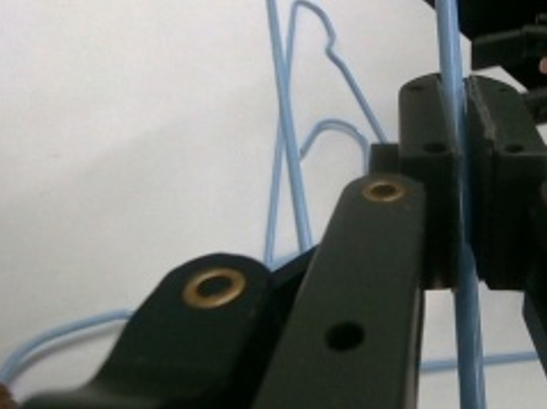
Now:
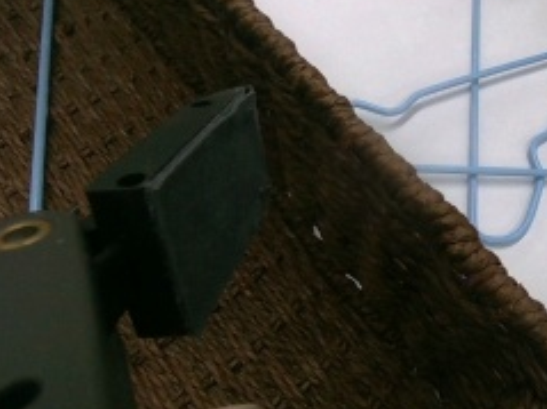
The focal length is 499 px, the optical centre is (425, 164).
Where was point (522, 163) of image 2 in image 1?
hidden
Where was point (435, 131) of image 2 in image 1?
hidden
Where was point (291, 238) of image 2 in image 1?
out of view
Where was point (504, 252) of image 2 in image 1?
out of view
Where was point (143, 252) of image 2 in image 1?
on the gripper
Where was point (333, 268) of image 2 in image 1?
out of view
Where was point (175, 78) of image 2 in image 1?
out of view
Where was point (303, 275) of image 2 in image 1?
out of view
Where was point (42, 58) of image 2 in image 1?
out of view
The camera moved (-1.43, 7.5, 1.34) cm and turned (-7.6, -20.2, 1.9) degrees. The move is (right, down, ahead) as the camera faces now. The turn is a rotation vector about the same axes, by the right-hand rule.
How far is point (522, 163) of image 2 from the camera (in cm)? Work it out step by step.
In image 1: hidden, so can't triangulate
Depth by eye ≈ 28.7 cm
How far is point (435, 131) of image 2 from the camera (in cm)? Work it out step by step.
In image 1: hidden, so can't triangulate
Depth by eye ≈ 28.6 cm
